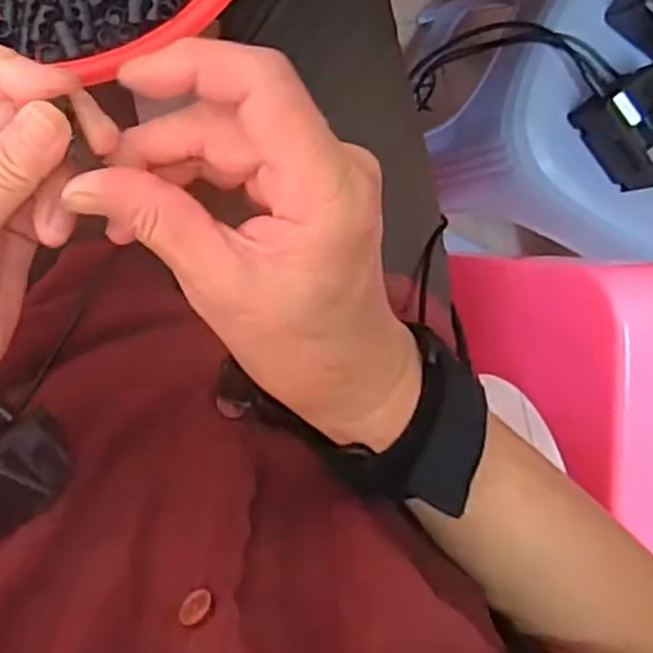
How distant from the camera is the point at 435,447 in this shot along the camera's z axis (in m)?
0.27

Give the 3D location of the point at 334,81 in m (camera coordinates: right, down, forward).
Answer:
(0.005, -0.163, 0.475)

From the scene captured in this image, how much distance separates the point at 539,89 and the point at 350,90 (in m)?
0.22

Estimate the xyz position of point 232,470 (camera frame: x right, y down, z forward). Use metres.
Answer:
(-0.041, 0.055, 0.319)

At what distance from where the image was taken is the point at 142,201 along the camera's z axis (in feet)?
0.71

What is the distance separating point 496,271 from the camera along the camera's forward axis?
520 mm

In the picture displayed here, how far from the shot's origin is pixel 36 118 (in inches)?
7.70

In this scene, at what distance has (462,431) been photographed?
0.898ft

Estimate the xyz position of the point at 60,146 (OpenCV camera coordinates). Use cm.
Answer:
(-7.9, -5.3, 20.4)

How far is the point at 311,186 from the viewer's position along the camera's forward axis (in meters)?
0.21

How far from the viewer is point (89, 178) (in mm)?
210

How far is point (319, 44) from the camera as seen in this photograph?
470 mm

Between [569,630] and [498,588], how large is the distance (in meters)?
0.03

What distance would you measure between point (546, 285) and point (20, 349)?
0.32m

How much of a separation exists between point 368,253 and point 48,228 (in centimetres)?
10.0

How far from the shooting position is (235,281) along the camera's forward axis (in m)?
0.23

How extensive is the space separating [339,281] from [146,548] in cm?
13.8

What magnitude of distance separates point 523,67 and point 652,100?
0.316 ft
